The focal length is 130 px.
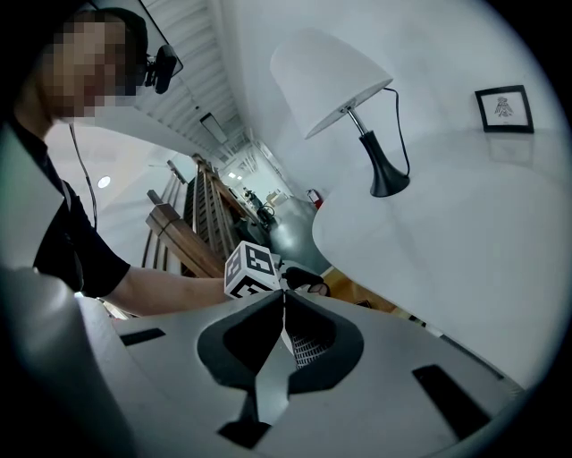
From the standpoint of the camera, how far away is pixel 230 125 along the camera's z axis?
8.482ft

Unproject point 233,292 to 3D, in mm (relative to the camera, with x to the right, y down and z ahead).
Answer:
(-79, 103, 184)

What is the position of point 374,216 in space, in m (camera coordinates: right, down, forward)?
(0.175, -0.016, 0.239)

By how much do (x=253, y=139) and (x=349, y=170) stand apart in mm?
3144

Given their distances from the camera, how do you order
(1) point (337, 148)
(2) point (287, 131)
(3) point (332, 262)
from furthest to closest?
(2) point (287, 131), (1) point (337, 148), (3) point (332, 262)

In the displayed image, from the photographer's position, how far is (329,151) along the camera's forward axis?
0.999m

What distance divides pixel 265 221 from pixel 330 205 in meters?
3.323

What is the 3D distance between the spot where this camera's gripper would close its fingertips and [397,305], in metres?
0.133

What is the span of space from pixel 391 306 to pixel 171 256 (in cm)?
287.3

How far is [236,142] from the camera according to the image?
3.458m

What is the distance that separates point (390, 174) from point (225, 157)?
14.561 feet

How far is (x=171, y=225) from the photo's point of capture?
0.702 m

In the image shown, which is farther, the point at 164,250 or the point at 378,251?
the point at 164,250

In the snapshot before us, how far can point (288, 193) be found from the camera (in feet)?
13.106

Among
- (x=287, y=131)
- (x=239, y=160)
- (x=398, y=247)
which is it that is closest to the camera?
(x=398, y=247)

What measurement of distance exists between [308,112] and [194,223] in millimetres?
1247

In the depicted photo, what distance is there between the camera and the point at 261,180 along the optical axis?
12.765 feet

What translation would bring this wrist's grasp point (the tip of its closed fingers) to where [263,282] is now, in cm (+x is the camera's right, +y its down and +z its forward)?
(-2.5, 2.7, 7.2)

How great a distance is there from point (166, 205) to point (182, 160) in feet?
14.065

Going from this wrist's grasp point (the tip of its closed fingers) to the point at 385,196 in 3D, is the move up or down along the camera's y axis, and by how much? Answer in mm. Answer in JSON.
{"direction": "up", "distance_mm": 117}

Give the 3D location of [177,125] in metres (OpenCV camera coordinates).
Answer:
(-1.709, -1.568, 1.479)

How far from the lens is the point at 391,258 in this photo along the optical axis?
6.05 inches

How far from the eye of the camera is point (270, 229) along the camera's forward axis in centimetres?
349.9

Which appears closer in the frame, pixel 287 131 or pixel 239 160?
pixel 287 131

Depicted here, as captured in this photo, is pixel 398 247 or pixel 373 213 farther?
pixel 373 213

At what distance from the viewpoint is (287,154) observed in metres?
1.941

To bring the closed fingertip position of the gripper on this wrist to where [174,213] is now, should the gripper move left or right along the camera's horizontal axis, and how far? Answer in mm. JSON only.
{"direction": "left", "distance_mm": 780}
